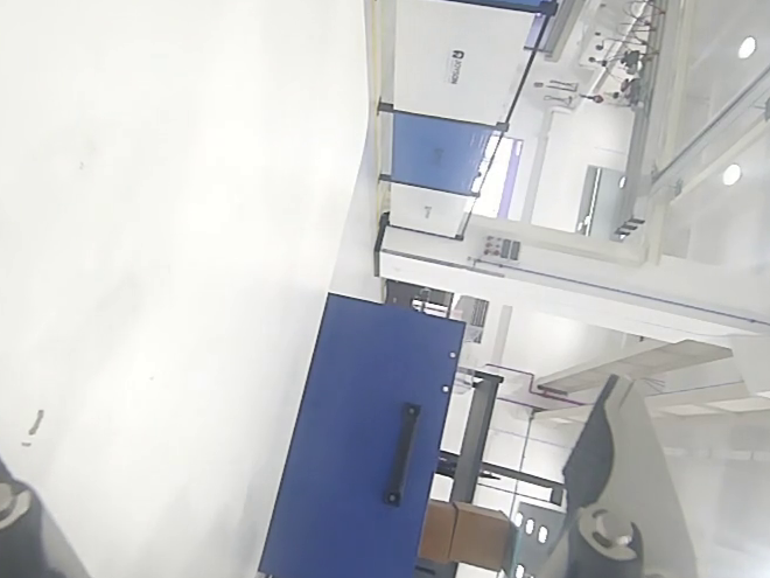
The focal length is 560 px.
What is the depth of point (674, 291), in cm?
563.2
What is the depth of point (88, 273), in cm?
17.9
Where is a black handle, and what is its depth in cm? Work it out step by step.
Position in the image: (401, 454)
Endpoints: (391, 504), (414, 403)
Apparent span = √((414 − 391)² + (504 − 403)²) = 104 px
Real span ≈ 14.0 cm
Distance = focal length × real span ÷ apparent span = 560 × 14.0 ÷ 104 = 75.4 cm
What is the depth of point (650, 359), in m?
6.829
